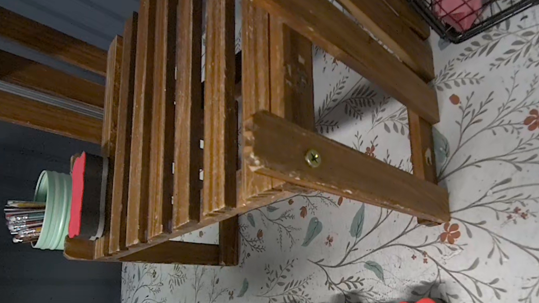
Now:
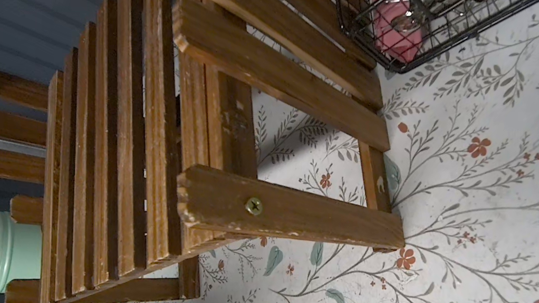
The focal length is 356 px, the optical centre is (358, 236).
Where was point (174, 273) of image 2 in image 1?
[215, 239]
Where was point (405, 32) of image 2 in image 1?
out of view
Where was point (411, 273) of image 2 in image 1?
[455, 248]
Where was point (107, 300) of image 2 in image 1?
[153, 260]
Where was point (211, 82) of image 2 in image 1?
[275, 35]
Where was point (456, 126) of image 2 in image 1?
[513, 98]
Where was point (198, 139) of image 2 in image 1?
[259, 92]
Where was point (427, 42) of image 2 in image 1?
[487, 9]
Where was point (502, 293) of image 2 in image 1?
out of view
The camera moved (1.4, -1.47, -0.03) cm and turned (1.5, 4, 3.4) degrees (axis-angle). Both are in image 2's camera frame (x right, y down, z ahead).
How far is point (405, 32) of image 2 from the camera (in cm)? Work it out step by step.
In image 1: out of view, so can't triangulate
Depth ≈ 24.6 cm
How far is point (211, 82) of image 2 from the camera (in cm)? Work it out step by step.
In image 1: (275, 35)
Lens distortion: small, but non-square pixels can throw off triangulation
Depth ≈ 17.5 cm
